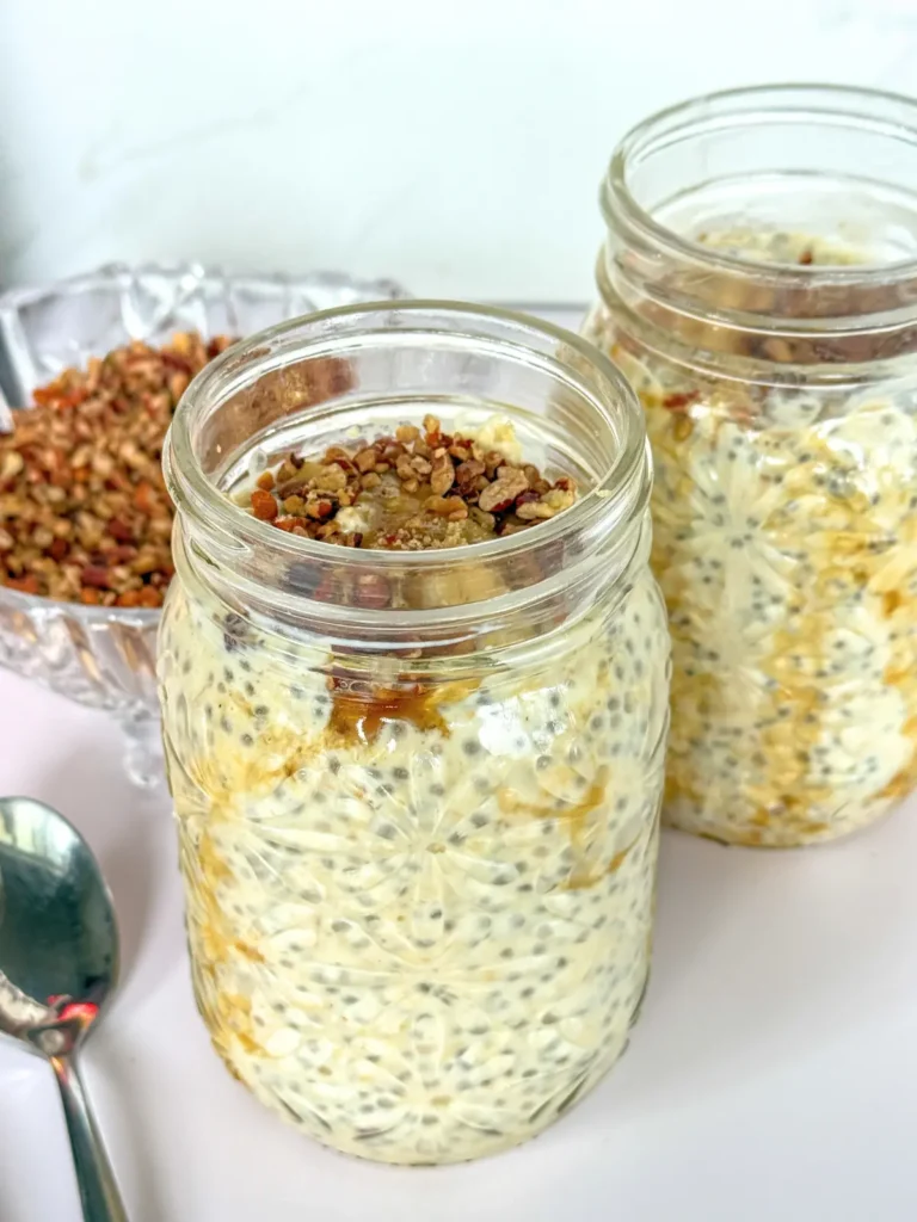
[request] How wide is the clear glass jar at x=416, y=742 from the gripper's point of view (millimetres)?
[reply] ~85 millimetres
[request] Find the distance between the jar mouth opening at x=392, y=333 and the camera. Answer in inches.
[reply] ~14 inches
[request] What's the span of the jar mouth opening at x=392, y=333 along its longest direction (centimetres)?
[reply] ~8 centimetres
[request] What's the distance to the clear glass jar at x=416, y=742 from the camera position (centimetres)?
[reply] ~31 centimetres
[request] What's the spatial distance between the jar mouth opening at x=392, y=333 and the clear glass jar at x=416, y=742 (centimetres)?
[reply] ~9 centimetres
